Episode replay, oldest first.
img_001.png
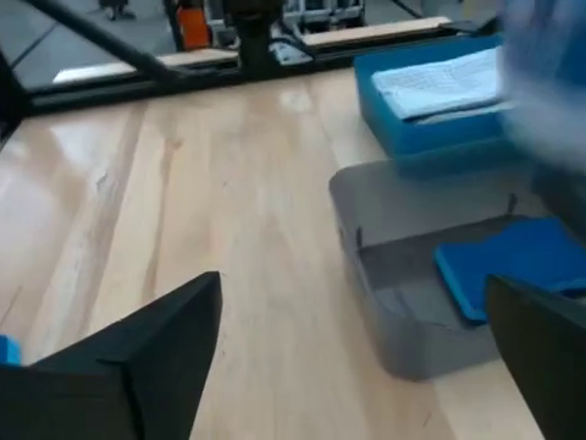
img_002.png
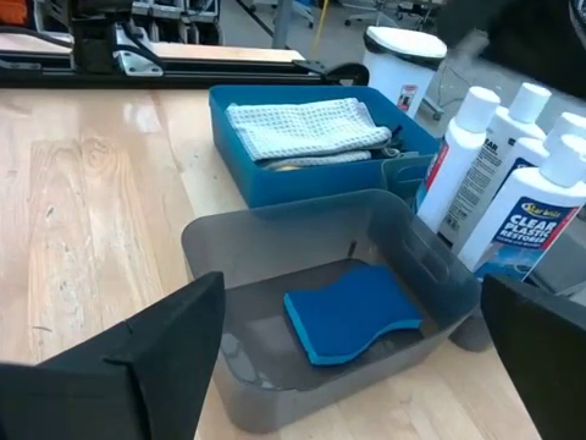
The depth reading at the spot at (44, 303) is three hundred ten millimetres.
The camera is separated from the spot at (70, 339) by two hundred ninety-three millimetres.
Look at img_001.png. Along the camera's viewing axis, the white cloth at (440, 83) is four hundred thirty millimetres out.
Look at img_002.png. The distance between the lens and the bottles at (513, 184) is two hundred eighty millimetres.
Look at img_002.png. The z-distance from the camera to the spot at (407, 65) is two thousand forty-two millimetres.
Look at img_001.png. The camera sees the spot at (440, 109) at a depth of three hundred ninety-four millimetres.
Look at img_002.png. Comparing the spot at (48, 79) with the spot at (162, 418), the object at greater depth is the spot at (48, 79).
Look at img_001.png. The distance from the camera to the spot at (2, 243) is four hundred four millimetres.
